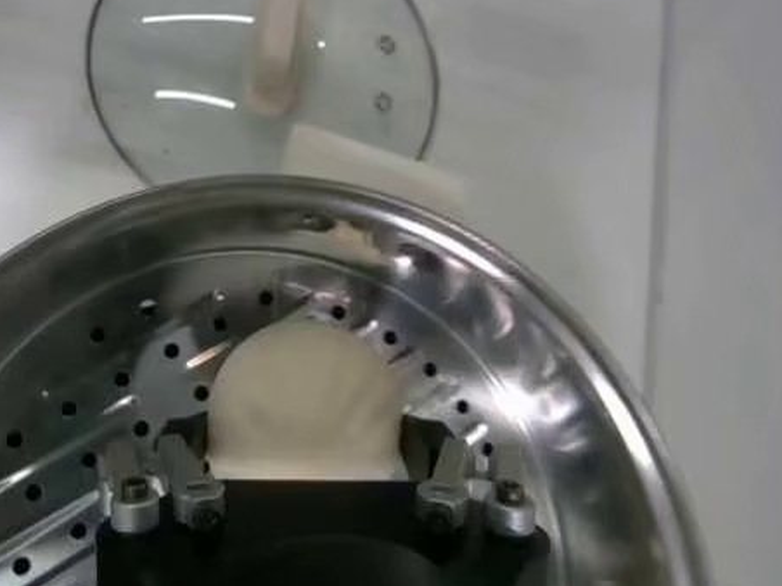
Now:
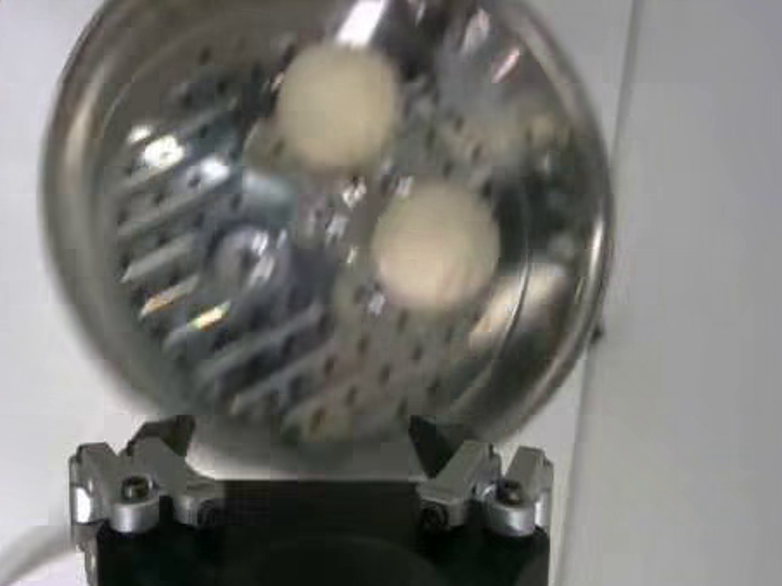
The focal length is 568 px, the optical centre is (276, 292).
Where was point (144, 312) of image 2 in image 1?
out of view
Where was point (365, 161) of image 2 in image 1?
hidden
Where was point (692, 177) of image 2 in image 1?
[747, 376]
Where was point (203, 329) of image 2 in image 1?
out of view
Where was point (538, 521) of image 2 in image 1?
on the gripper
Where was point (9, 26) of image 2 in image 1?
out of view
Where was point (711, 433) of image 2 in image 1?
out of view
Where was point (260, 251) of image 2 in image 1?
out of view
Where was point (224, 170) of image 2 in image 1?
hidden
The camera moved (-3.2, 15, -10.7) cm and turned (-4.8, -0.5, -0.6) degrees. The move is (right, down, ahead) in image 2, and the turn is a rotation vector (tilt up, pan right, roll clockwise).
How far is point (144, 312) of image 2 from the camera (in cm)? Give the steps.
Match in image 1: out of view, so can't triangulate
Depth by eye ≈ 33.4 cm
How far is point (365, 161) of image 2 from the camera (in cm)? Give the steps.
Match in image 1: hidden, so can't triangulate
Depth by eye ≈ 35.1 cm
